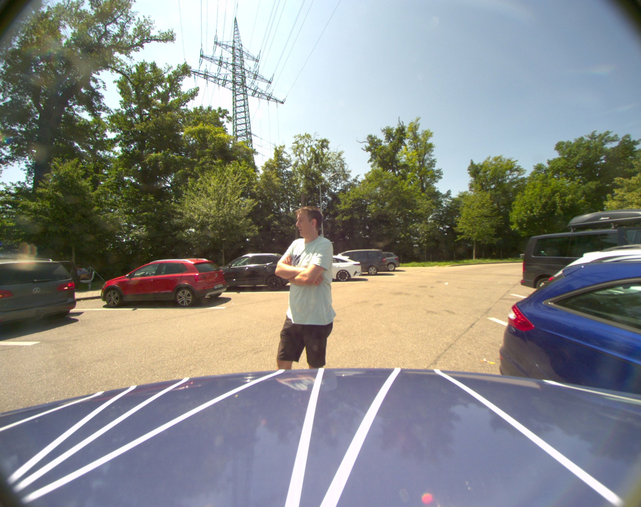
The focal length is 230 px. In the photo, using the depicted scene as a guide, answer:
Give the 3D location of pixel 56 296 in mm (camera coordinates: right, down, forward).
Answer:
(-6536, 993, 5539)

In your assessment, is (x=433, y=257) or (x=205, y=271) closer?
(x=205, y=271)

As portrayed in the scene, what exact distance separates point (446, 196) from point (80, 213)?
44349 millimetres

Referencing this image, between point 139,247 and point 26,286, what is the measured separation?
16.4 metres

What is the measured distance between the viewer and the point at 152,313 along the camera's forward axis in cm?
690

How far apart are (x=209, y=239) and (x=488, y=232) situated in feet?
101

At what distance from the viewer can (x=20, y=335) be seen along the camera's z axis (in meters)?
5.19

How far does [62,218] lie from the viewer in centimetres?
1110

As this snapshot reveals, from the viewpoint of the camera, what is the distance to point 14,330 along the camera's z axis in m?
5.57

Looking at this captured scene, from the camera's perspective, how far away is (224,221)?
15701 mm

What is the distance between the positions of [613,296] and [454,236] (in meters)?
37.7

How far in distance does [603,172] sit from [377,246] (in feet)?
173

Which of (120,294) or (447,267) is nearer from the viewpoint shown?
(120,294)

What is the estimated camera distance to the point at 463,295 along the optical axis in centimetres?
811

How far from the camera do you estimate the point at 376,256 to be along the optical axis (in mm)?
14743

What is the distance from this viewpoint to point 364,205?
3164 centimetres

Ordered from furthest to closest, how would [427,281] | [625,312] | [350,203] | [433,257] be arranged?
[433,257], [350,203], [427,281], [625,312]

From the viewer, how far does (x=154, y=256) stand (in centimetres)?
2361

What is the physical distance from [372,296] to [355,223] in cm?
1943

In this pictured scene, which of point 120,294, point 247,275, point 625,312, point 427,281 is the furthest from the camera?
point 427,281

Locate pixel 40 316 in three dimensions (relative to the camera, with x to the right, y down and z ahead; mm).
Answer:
(-6444, 1375, 5152)

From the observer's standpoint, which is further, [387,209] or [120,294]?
[387,209]

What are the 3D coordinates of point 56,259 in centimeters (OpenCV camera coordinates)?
(-1891, 22, 1605)
